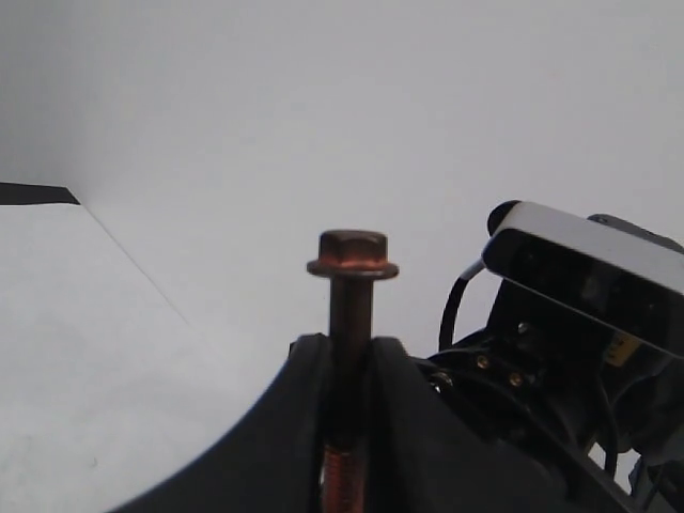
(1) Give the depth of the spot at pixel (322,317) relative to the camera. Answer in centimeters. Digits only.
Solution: 73.4
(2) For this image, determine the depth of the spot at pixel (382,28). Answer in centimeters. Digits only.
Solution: 66.4
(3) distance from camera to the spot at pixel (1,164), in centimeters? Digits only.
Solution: 83.9
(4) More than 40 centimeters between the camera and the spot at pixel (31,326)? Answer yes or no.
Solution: yes
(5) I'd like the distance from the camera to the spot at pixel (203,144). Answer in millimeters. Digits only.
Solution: 754
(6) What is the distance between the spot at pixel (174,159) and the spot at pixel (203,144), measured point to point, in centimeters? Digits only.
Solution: 5.1
